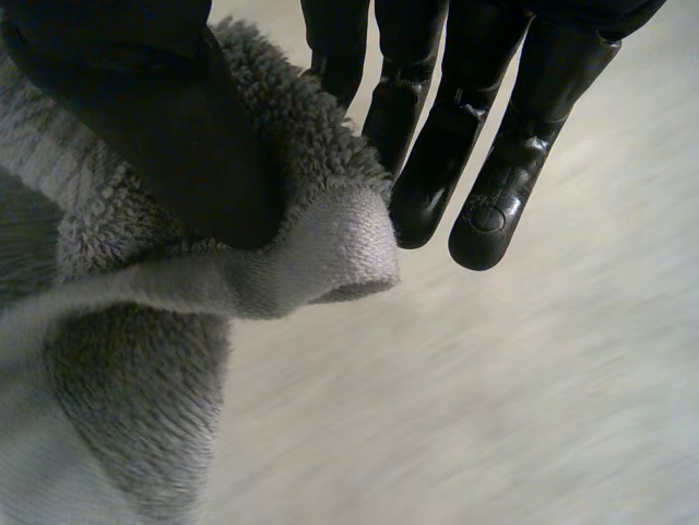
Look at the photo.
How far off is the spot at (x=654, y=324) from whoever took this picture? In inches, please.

27.3 in

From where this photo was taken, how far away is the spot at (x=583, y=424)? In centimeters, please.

60.8 cm

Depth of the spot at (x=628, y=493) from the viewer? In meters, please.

0.599 m

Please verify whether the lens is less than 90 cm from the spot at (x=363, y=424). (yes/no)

yes

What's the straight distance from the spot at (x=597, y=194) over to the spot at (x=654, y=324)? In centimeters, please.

23.3 cm

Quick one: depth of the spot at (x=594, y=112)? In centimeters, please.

79.2 cm

